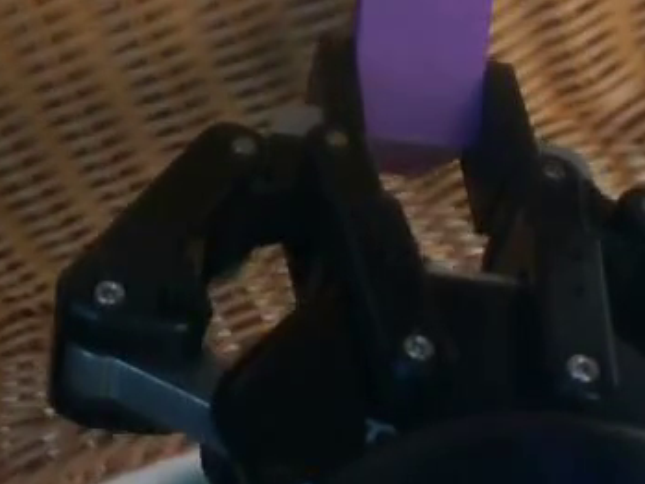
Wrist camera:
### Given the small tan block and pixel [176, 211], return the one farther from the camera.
Not in frame.

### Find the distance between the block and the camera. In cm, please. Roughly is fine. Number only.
22

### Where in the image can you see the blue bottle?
Not in this picture.

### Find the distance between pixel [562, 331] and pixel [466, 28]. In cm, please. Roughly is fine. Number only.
9

